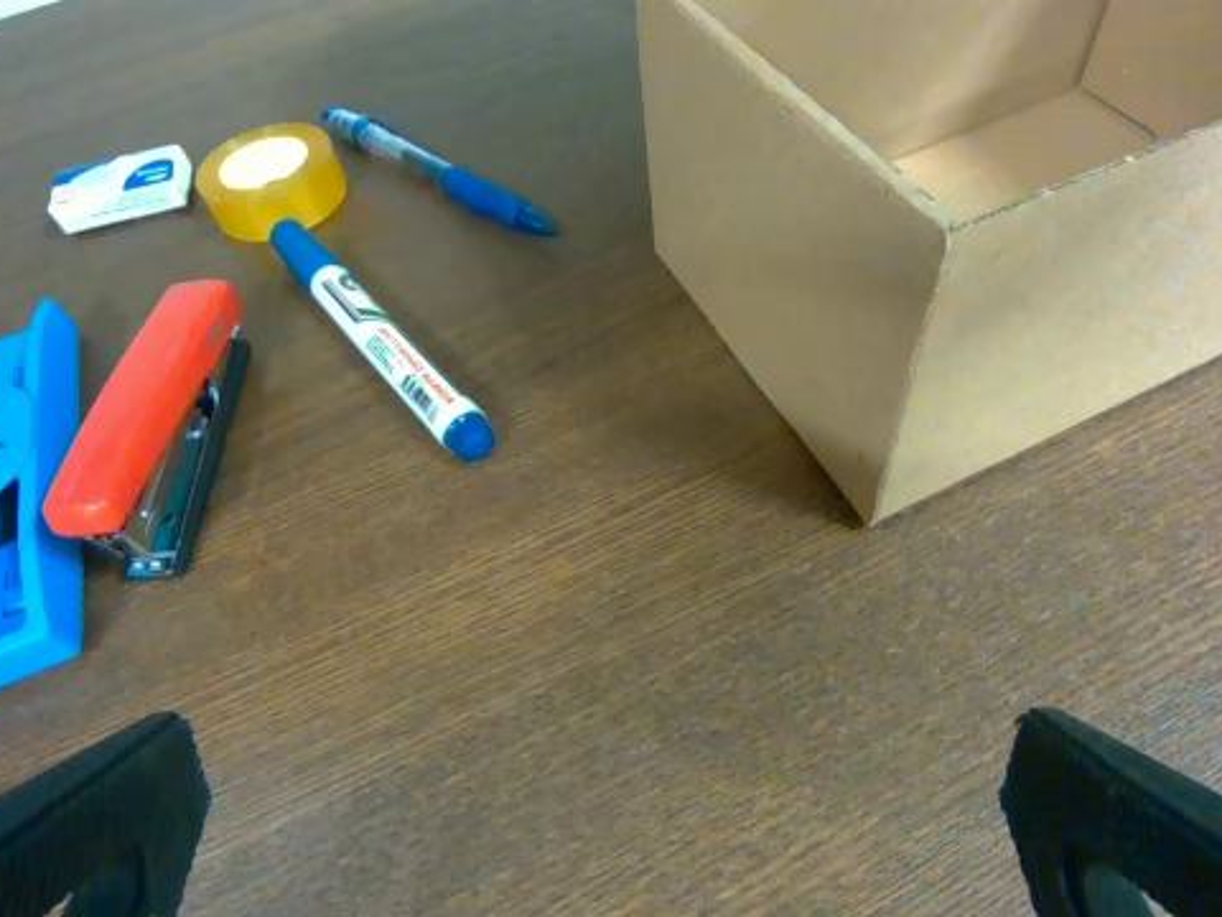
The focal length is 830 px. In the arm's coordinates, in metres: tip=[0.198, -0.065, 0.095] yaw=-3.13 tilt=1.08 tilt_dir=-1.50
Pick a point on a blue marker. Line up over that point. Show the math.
Blue marker: at (380, 340)
Going straight down, the gripper lands at: (663, 893)
Gap right in the image ≈ -0.086 m
Gap up in the image ≈ 0.160 m
Image right, in the arm's axes = (cos(yaw), sin(yaw)) = (cos(-3.13), sin(-3.13)) = (-1.000, -0.012)
Image up, in the arm's axes = (-sin(yaw), cos(yaw)) = (0.012, -1.000)
Move = gap right × image right + gap up × image up = -0.086 × (-1.000, -0.012) + 0.160 × (0.012, -1.000) = (0.088, -0.159) m
New position = tip + move = (0.198, -0.065) + (0.088, -0.159) = (0.286, -0.224) m
Distance to move = √(0.088² + (-0.159)²) = 0.182 m
Lined up already (within 0.02 m)? 0.182 ≥ 0.02, so no
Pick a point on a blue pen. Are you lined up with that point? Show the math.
Blue pen: at (439, 171)
Going straight down, the gripper lands at: (663, 893)
Gap right in the image ≈ -0.081 m
Gap up in the image ≈ 0.257 m
Image right, in the arm's axes = (cos(yaw), sin(yaw)) = (cos(-3.13), sin(-3.13)) = (-1.000, -0.012)
Image up, in the arm's axes = (-sin(yaw), cos(yaw)) = (0.012, -1.000)
Move = gap right × image right + gap up × image up = -0.081 × (-1.000, -0.012) + 0.257 × (0.012, -1.000) = (0.084, -0.256) m
New position = tip + move = (0.198, -0.065) + (0.084, -0.256) = (0.282, -0.321) m
Distance to move = √(0.084² + (-0.256)²) = 0.269 m
Lined up (within 0.02 m)? 0.269 ≥ 0.02, so no
